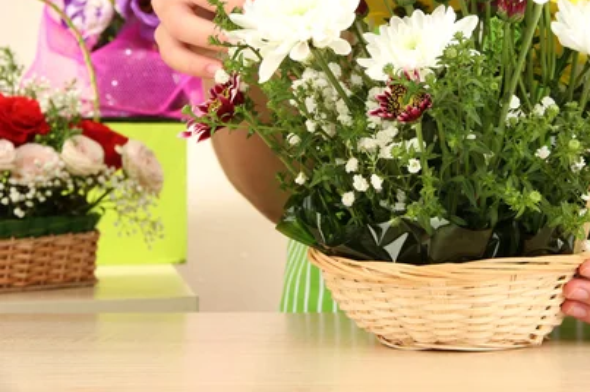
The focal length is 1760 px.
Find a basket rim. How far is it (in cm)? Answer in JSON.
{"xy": [454, 265], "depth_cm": 118.4}
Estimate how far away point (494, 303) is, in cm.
120.7
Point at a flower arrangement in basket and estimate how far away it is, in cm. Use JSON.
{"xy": [473, 113], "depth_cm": 114.7}
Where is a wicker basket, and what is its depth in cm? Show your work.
Location: (451, 299)
Edges: (334, 296), (562, 302)
Size in the image = sqrt((562 - 334)^2 + (302 - 296)^2) = 228 px
Physical size ≈ 15.8 cm
Depth = focal length * physical size / size in the image = 1760 * 15.8 / 228 = 122.0 cm
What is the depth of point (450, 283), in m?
1.195
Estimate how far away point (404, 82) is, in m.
1.150
